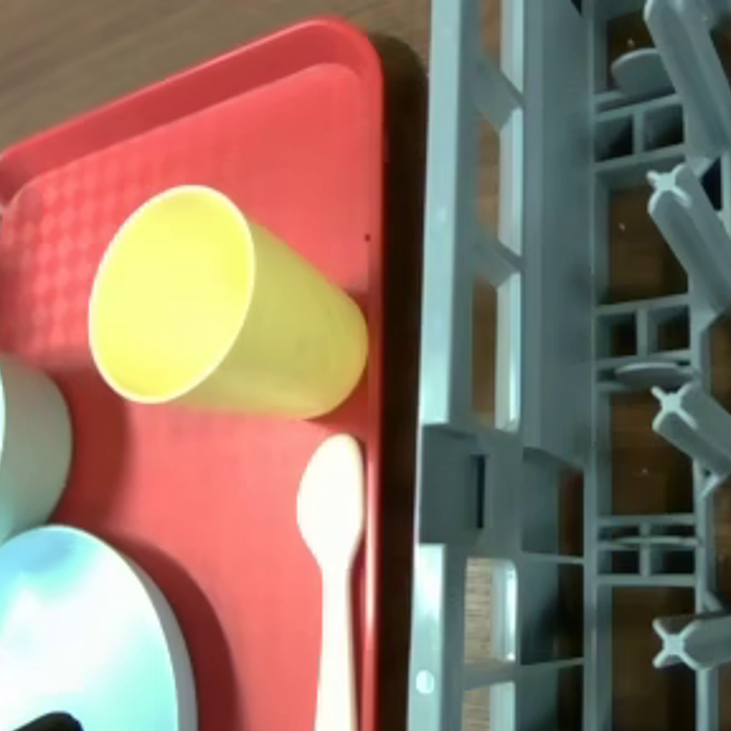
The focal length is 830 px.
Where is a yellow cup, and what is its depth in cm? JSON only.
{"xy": [211, 290], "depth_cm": 31.8}
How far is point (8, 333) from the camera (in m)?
0.461
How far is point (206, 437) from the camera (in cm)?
37.6
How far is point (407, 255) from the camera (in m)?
0.338
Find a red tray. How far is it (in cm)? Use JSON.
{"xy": [255, 125], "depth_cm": 39.0}
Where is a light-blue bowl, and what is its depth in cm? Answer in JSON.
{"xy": [59, 643], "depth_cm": 39.9}
